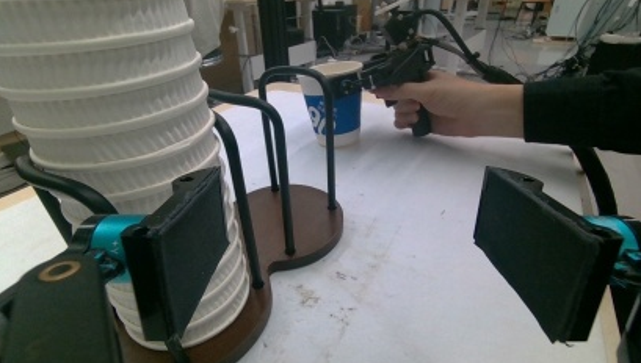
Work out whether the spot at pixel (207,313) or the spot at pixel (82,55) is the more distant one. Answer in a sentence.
The spot at pixel (207,313) is deeper.
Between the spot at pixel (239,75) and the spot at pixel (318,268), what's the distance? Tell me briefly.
Looks like 226.4 cm.
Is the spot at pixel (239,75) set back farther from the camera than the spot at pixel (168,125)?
yes
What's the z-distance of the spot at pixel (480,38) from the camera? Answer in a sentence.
That's 288.5 cm.
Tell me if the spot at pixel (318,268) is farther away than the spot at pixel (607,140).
no
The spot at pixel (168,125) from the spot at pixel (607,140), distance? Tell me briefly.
Somewhere around 40.5 cm.
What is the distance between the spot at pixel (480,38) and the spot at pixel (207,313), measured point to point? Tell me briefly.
About 331.4 cm, straight-line.
